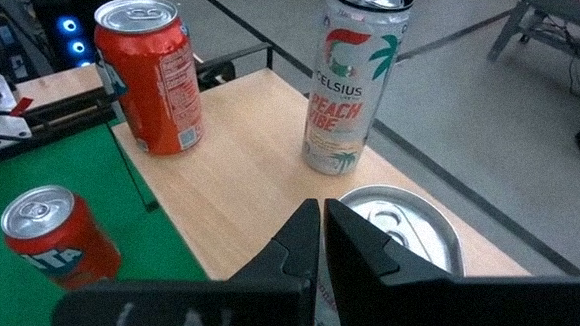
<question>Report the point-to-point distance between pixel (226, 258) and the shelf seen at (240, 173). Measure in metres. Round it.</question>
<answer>0.08 meters</answer>
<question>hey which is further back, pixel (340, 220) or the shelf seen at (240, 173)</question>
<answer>The shelf seen at (240, 173)</answer>
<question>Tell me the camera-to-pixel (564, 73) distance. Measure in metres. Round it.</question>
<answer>2.38 meters</answer>
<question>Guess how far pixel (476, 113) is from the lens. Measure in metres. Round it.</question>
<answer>1.99 meters</answer>
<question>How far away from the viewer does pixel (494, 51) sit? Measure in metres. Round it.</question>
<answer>2.41 meters</answer>
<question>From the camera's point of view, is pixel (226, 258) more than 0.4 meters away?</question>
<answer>No</answer>
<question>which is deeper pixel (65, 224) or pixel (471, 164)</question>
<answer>Pixel (471, 164)</answer>
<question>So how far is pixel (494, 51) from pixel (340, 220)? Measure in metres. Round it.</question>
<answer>2.95 meters</answer>
